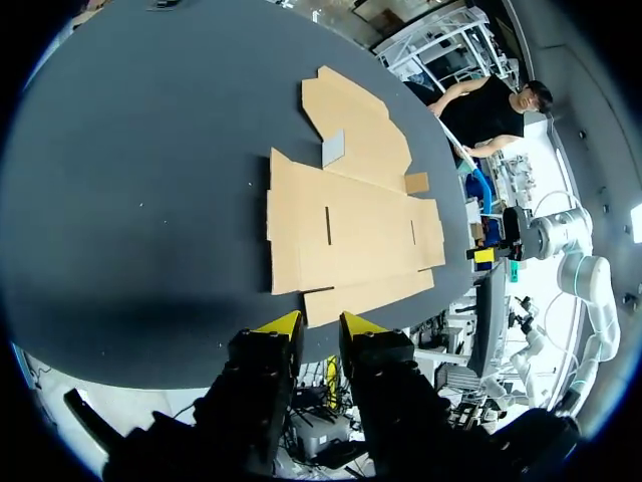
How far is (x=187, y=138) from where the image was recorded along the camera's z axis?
153mm

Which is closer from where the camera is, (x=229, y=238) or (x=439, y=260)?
(x=229, y=238)

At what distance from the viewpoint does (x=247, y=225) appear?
7.16 inches

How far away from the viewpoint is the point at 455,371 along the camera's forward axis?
50.44 inches

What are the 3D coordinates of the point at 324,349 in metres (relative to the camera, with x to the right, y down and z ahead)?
(0.002, 0.126, 0.210)

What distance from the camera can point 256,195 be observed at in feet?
0.627

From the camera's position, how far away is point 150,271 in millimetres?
124

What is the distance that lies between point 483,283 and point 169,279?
1419mm

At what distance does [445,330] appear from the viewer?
172.4 cm

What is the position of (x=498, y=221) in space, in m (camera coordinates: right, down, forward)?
(3.483, -0.287, 3.147)

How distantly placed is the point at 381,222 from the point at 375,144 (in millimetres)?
139

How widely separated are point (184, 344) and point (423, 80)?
3603 millimetres

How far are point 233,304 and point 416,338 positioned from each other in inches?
70.46

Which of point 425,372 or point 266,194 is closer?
point 266,194

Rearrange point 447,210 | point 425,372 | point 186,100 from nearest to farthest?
point 186,100 < point 447,210 < point 425,372

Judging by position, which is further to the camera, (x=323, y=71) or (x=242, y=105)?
(x=323, y=71)

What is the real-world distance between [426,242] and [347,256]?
0.698 ft

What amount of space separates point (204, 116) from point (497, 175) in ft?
16.036

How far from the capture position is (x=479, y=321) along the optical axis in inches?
37.81

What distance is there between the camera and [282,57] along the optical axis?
23.8cm

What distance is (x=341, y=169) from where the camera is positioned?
26.5 cm

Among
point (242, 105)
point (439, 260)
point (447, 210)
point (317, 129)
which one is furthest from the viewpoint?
point (447, 210)

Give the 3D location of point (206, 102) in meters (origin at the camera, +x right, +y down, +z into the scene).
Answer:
(-0.123, -0.140, 0.166)
